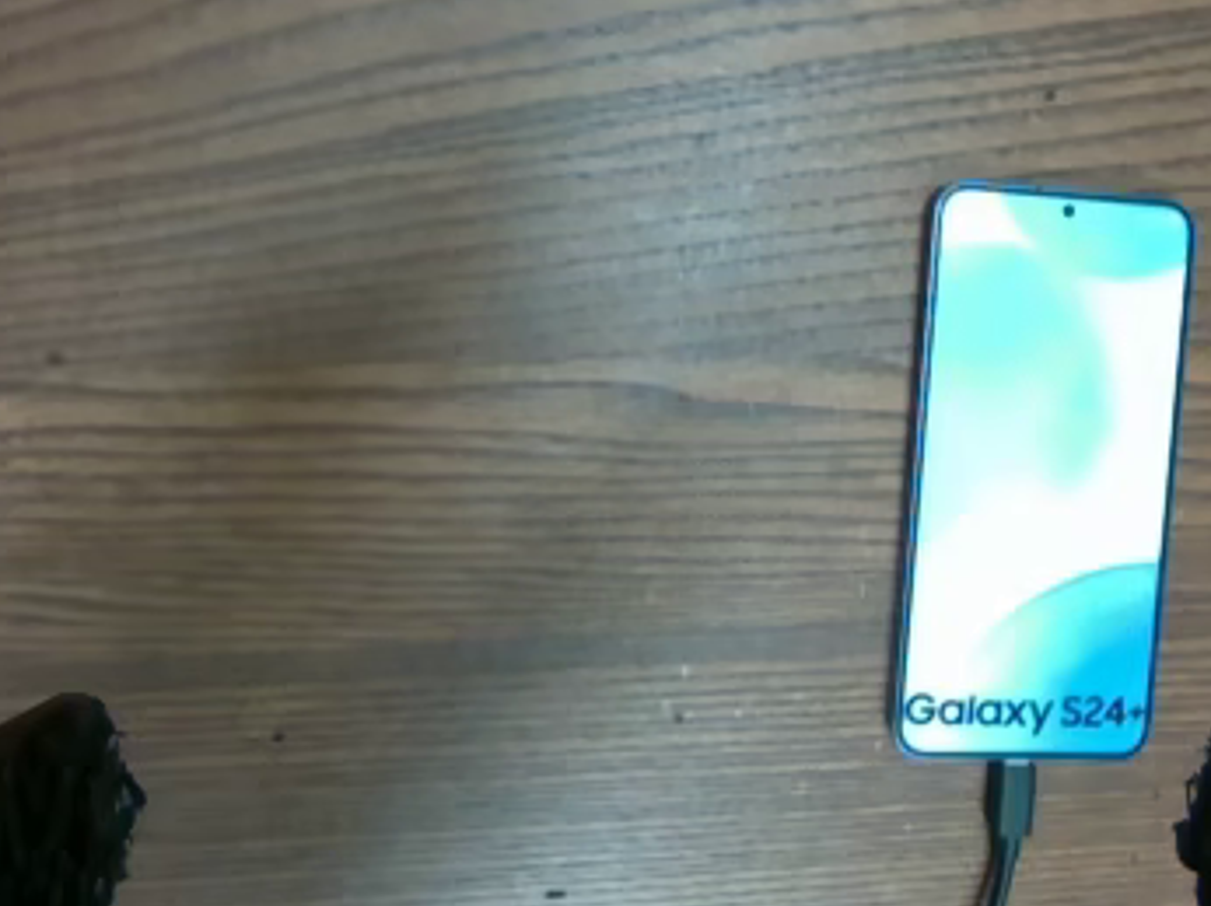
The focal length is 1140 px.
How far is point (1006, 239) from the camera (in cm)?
30.7
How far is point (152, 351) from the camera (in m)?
0.285
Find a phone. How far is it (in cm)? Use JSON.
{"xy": [1055, 267], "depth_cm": 30.9}
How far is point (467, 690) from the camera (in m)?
0.301
